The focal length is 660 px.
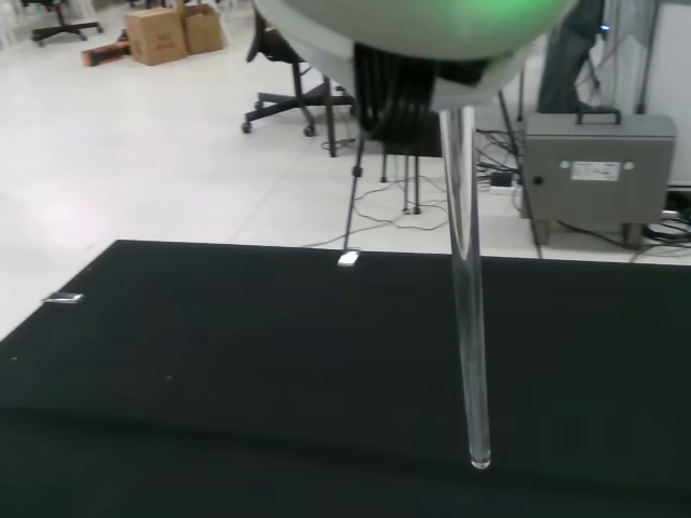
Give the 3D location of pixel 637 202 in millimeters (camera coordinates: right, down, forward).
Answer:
(915, -184, 2107)

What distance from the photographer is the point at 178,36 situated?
15.505 ft

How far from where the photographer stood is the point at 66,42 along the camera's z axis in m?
5.63

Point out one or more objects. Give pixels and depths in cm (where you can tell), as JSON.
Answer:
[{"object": "rod", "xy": [468, 292]}, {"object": "cloth", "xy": [216, 344], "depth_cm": 70.4}]

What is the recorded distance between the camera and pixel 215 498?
528 mm

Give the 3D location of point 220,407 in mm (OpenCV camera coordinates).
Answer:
(-119, 138, 619)

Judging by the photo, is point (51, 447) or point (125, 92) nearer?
point (51, 447)

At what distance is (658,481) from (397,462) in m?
0.20

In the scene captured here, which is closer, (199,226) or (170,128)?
(199,226)

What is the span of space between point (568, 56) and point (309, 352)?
2.27 m

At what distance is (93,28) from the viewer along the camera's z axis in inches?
219.44

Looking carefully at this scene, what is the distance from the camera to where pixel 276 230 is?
8.041 ft

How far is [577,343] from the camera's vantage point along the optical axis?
0.66m

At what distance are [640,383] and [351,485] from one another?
0.923ft

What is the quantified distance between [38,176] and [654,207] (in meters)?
2.61

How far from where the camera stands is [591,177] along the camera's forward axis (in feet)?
6.87

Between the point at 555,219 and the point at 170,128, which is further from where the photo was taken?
the point at 170,128

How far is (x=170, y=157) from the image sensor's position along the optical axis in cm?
318.4
